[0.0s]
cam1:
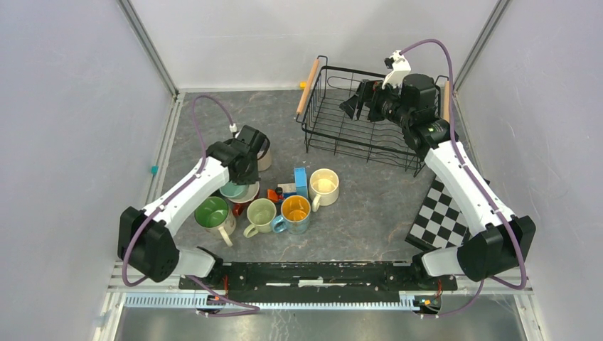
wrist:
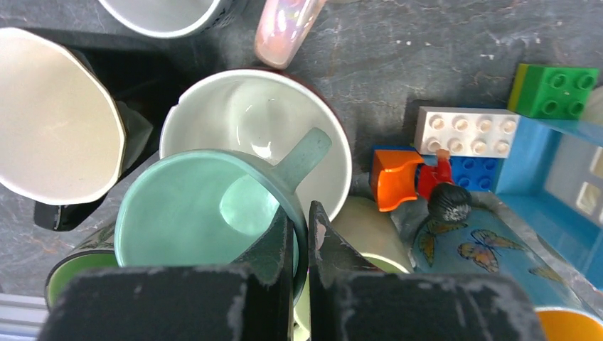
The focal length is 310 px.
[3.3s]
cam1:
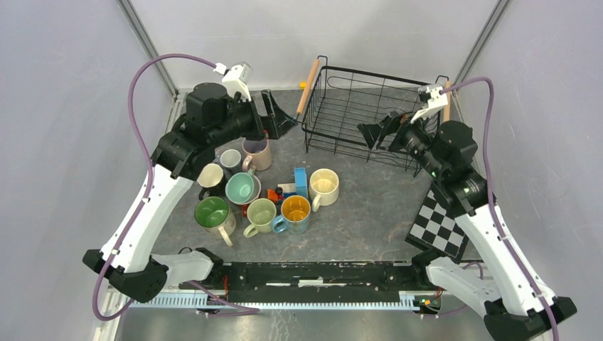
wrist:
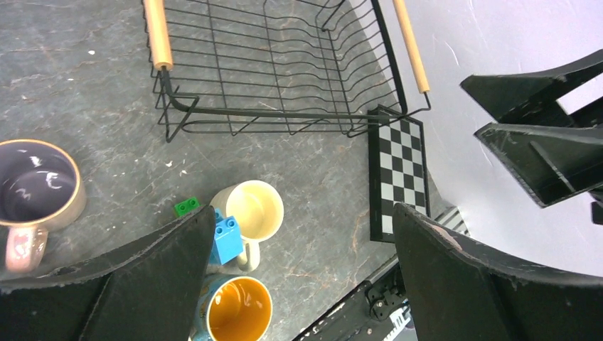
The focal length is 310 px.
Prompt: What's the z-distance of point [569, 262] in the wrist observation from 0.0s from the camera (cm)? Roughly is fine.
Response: About 16 cm from the camera.

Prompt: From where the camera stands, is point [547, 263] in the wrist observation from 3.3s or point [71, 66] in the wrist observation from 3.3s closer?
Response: Point [71, 66] in the wrist observation from 3.3s is nearer.

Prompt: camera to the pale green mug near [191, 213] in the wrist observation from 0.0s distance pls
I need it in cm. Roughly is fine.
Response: Estimated at 17 cm.

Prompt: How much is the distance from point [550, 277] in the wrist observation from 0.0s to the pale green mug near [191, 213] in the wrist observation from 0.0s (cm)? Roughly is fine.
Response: Close to 21 cm.

